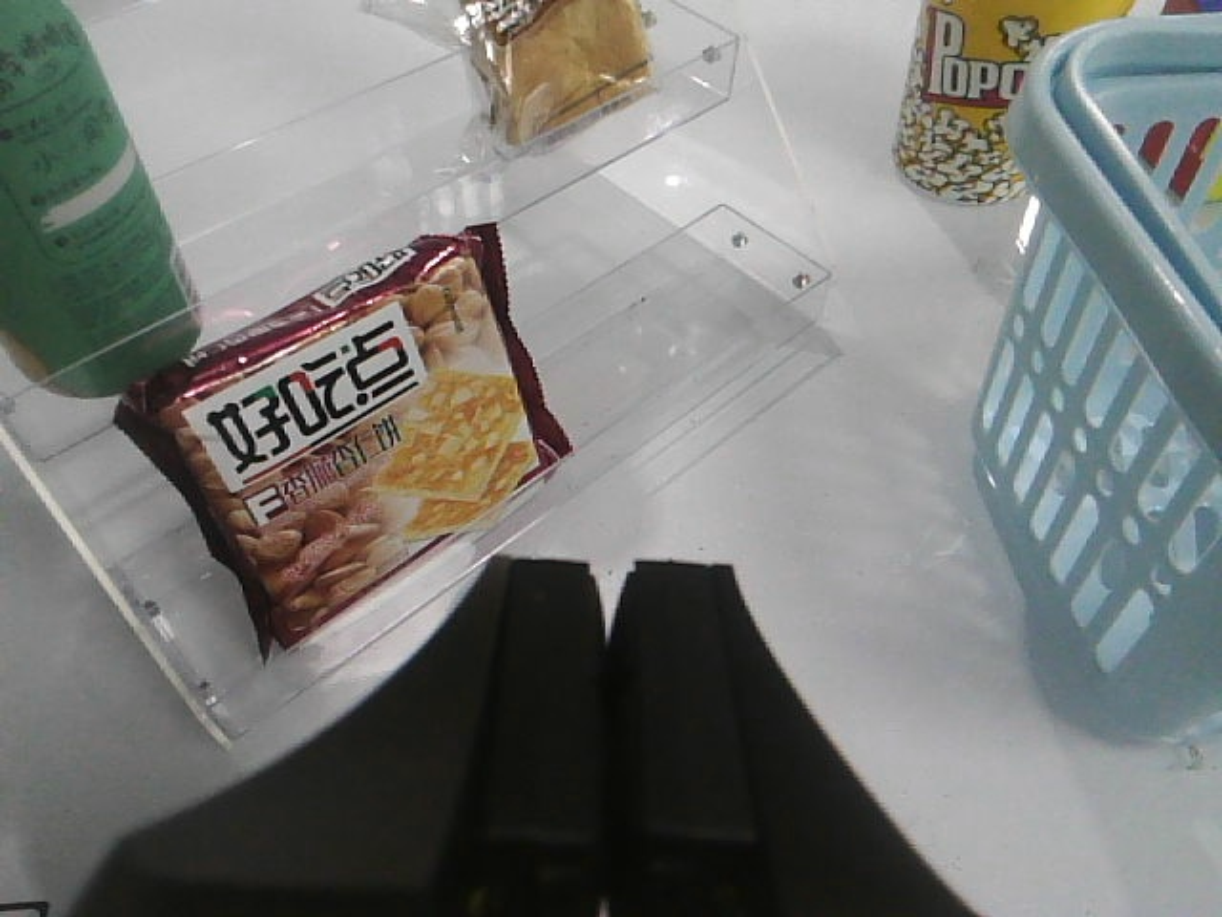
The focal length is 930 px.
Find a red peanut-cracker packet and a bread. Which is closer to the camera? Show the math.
Red peanut-cracker packet: at (354, 440), depth ≈ 33.6 cm
Bread: at (564, 65), depth ≈ 40.1 cm
Depths: 33.6 < 40.1
Closer to the camera: red peanut-cracker packet
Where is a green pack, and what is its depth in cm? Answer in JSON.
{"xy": [77, 213], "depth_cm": 28.0}
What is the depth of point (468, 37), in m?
0.373
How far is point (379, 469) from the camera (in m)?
0.348
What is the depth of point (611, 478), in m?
0.433
